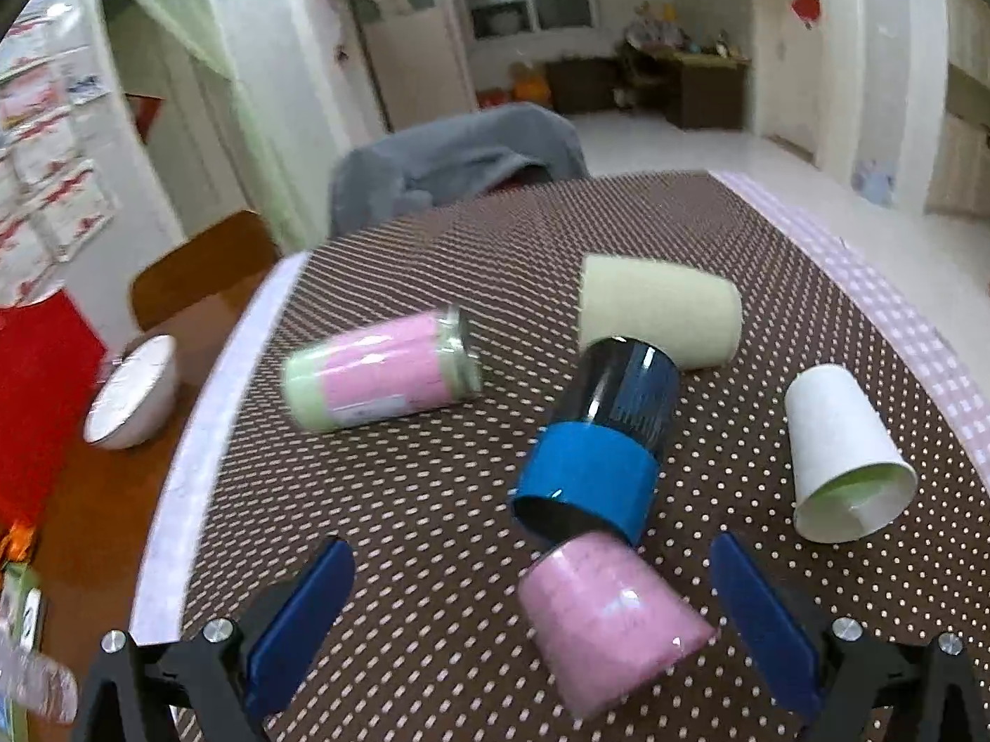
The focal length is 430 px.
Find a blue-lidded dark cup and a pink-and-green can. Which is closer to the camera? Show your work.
Blue-lidded dark cup: pixel (597, 443), depth ≈ 19.3 cm
Pink-and-green can: pixel (379, 381), depth ≈ 26.4 cm
Comparison: 19.3 < 26.4
Closer to the camera: blue-lidded dark cup
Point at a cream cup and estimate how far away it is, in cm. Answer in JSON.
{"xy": [660, 320], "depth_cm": 25.2}
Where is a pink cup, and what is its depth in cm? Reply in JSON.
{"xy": [607, 630], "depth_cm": 14.9}
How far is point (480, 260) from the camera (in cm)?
43.7
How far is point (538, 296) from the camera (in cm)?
37.6
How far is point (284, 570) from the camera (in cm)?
24.0
